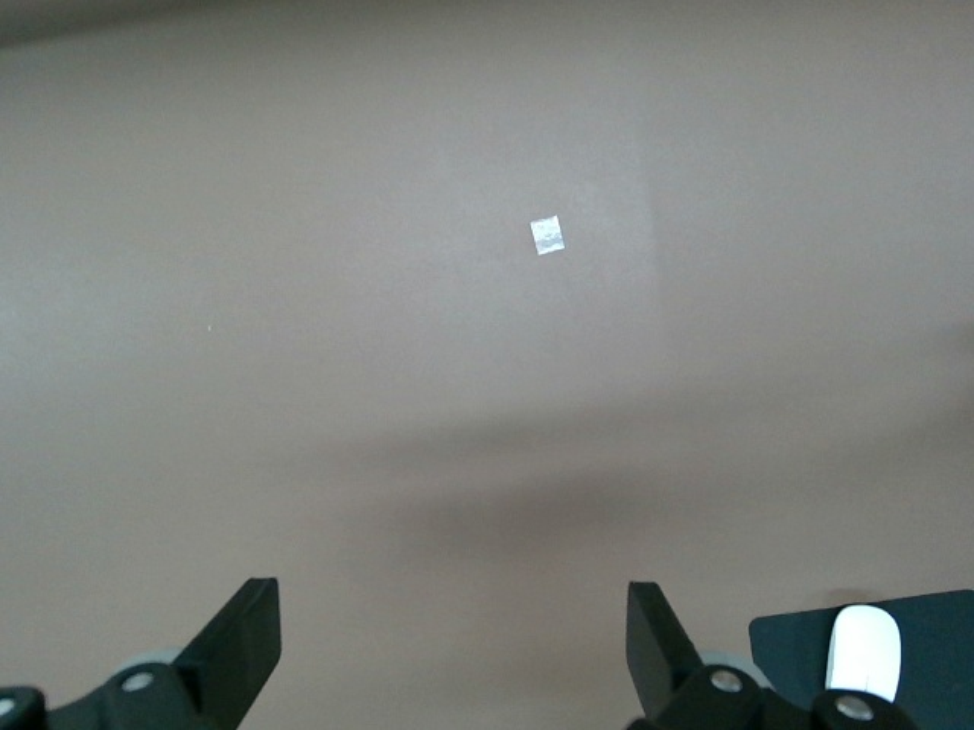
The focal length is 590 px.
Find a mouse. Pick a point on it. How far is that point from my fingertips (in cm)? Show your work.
Where the fingertips would meet: at (454, 594), depth ≈ 16.4 cm
Mouse: at (863, 653), depth ≈ 52.3 cm
Forward = object depth - fingertip depth = 52.3 - 16.4 = 35.9 cm
Right of the fingertips ≈ 34.3 cm
Down from the fingertips ≈ 19.0 cm
Total distance = √(forward² + right² + down²) = √(35.9² + 34.3² + 19.0²) = 53.2 cm
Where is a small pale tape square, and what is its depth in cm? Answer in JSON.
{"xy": [548, 234], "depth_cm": 52.2}
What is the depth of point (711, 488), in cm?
53.6
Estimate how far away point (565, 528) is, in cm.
54.8
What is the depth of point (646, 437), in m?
0.535
